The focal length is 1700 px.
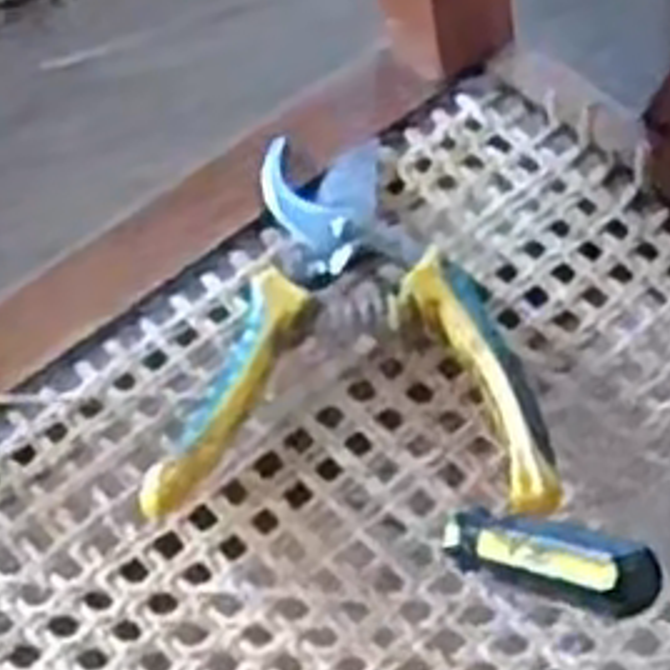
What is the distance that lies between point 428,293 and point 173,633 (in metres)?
0.155

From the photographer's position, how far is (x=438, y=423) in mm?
604

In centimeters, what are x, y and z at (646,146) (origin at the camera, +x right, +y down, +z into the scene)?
(12.2, -7.4, 66.3)

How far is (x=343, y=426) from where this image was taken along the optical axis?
0.604 meters

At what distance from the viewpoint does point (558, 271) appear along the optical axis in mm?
639

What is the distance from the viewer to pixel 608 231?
0.651 m

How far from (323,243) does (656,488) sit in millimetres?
153

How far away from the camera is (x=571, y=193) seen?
0.661m

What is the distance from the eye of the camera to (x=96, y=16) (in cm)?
133.6

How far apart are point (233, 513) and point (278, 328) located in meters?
0.070

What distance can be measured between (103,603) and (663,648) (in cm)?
18.5

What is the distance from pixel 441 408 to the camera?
0.606 metres

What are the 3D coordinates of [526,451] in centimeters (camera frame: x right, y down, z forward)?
(6.4, 3.9, 56.8)

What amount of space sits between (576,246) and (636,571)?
0.181m

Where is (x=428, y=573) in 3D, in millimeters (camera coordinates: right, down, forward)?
(32, 80, 570)

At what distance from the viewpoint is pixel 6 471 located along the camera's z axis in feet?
1.970

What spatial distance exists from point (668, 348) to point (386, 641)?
0.506 feet

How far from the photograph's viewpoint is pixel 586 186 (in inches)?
26.08
